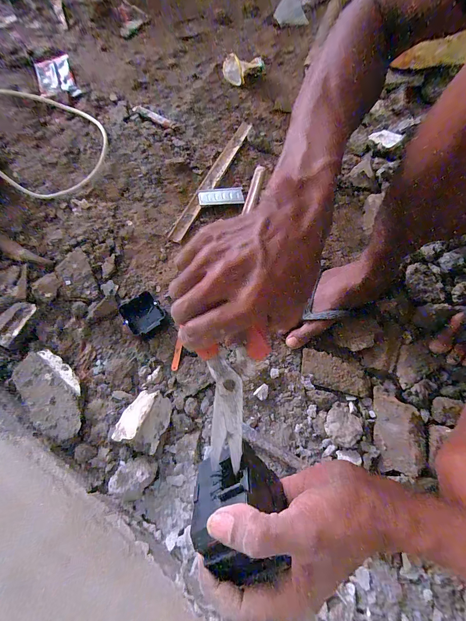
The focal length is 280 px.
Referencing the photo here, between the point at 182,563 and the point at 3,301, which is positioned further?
the point at 3,301

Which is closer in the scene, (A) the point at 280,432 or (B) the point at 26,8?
(A) the point at 280,432

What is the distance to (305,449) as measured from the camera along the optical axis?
46.3 centimetres

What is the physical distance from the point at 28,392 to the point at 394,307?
649mm

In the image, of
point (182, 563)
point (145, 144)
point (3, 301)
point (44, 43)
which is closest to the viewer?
point (182, 563)

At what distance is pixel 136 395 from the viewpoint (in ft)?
1.618

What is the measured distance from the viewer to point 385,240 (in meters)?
0.464

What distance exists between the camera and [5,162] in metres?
0.617

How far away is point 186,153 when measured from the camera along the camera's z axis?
0.656m

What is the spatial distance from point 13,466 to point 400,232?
2.130ft

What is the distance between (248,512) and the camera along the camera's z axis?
0.171 m

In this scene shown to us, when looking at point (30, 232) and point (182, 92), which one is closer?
point (30, 232)

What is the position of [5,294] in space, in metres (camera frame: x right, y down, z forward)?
(-0.435, -0.032, 0.533)

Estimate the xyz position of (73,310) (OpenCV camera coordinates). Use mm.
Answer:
(-301, 0, 527)

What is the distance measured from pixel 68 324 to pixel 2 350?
108mm

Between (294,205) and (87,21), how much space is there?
1000 millimetres

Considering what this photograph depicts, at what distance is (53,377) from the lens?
455 mm

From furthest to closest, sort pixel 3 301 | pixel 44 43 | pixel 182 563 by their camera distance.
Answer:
pixel 44 43
pixel 3 301
pixel 182 563

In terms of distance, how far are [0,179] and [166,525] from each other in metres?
0.714

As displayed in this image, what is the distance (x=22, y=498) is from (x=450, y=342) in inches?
26.40

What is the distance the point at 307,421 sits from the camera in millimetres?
481

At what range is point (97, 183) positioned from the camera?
620mm

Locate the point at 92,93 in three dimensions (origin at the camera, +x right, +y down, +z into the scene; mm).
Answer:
(-339, -525, 674)
